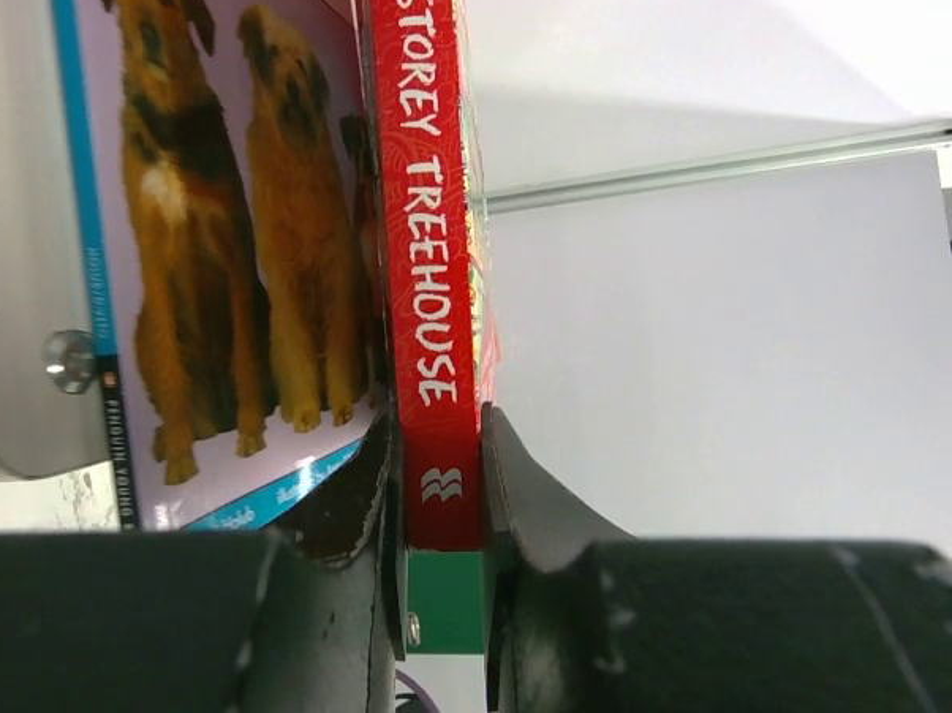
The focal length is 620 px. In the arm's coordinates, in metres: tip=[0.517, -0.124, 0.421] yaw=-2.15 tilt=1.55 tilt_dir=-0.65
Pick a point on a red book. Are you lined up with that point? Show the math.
Red book: at (408, 2)
Where the gripper would land if it went straight down: (251, 440)
Offset right in the image: about -0.073 m, ignoring height (the point only appears right of the landing spot because of the viewpoint)
Offset up in the image: about 0.046 m
Image right, in the arm's axes = (cos(yaw), sin(yaw)) = (cos(-2.15), sin(-2.15)) = (-0.547, -0.837)
Image up, in the arm's axes = (-sin(yaw), cos(yaw)) = (0.837, -0.547)
Move = offset right * image right + offset up * image up = -0.073 * (-0.547, -0.837) + 0.046 * (0.837, -0.547) = (0.078, 0.036) m
New position = tip + move = (0.517, -0.124) + (0.078, 0.036) = (0.595, -0.088) m
Distance to move = sqrt(0.078^2 + 0.036^2) = 0.086 m
Lined up (within 0.02 m)? 0.086 >= 0.02, so no
